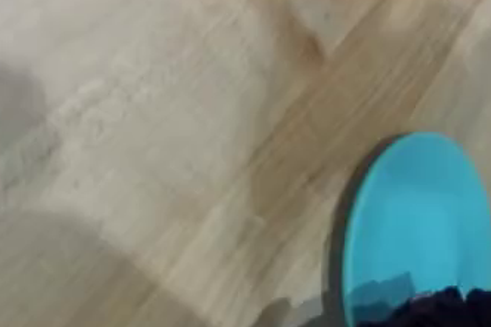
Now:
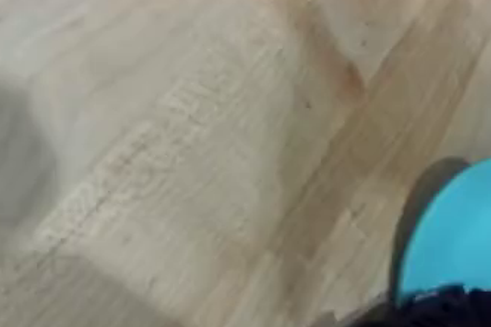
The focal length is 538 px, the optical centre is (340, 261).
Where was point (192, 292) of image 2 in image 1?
[141, 235]
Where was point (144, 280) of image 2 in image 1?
[92, 220]
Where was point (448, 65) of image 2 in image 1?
[422, 41]
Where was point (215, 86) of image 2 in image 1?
[167, 50]
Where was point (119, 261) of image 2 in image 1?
[68, 201]
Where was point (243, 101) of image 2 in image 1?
[196, 65]
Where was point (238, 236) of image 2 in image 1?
[188, 188]
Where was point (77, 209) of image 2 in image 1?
[30, 153]
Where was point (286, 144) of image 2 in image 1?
[240, 107]
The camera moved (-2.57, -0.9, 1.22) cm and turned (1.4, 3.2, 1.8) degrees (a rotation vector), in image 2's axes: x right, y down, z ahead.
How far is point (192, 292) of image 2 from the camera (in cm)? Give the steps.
Same point in image 1: (141, 235)
Lens distortion: small
Corrected for the turn = (141, 235) rotated by (-1.4, -3.2, -1.8) degrees = (106, 255)
Shift in x = 106 - 192 = -86 px
Pixels from centre = 106 - 340 = -234 px
Depth = (focal length * move right - pixels from centre * move ahead) / shift = (538 * (-2.57) - (-234) * 1.22) / (-86) = (-1382.66 - (-285.48)) / (-86) = -1097.18 / (-86) = 12.8 cm
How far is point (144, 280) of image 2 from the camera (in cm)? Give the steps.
Same point in image 1: (92, 220)
Lens distortion: small
Corrected for the turn = (92, 220) rotated by (-1.4, -3.2, -1.8) degrees = (54, 241)
Shift in x = 54 - 144 = -90 px
Pixels from centre = 54 - 340 = -286 px
Depth = (focal length * move right - pixels from centre * move ahead) / shift = (538 * (-2.57) - (-286) * 1.22) / (-90) = (-1382.66 - (-348.92)) / (-90) = -1033.74 / (-90) = 11.5 cm
